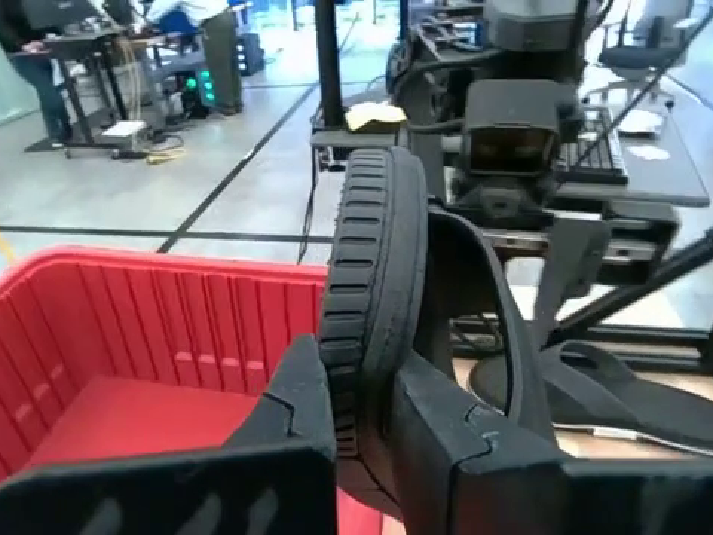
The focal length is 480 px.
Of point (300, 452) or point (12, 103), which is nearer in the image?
point (300, 452)

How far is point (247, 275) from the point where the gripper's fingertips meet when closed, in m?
0.443

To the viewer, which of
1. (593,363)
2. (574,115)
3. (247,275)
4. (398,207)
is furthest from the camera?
(593,363)

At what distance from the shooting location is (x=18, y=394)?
518mm

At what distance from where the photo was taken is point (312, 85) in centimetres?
567.8

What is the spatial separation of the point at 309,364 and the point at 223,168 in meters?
3.901

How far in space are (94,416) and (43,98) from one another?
4.784 m

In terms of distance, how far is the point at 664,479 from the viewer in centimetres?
3.6

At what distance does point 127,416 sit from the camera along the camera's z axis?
59.4 cm

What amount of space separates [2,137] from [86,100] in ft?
3.668

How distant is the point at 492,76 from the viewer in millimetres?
313

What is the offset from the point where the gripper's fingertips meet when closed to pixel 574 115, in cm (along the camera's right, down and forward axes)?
(11.7, -10.3, 16.2)

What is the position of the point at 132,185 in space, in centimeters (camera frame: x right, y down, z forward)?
(-173.3, -64.0, 360.0)

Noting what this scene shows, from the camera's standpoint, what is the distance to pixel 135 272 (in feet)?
1.800

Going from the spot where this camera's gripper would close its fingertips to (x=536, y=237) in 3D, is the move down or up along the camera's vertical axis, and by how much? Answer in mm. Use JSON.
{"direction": "up", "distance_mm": 38}

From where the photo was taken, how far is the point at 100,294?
57.4cm

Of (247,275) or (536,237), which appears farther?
(247,275)

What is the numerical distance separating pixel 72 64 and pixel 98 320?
4680 mm

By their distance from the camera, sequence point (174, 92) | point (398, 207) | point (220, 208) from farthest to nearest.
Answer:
1. point (174, 92)
2. point (220, 208)
3. point (398, 207)

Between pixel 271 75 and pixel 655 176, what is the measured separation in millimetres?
5838

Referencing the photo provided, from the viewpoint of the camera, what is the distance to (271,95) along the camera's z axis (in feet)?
18.017

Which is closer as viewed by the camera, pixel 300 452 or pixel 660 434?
pixel 300 452

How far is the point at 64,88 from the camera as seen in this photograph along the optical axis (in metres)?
4.276

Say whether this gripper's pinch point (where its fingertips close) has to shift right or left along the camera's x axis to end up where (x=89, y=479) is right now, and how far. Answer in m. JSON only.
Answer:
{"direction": "left", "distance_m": 0.021}

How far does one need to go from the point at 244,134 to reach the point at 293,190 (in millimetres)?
1417

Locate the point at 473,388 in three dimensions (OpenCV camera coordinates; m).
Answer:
(0.152, 0.159, 0.642)

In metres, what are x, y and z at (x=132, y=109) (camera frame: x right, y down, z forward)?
(-2.207, -1.563, 4.581)
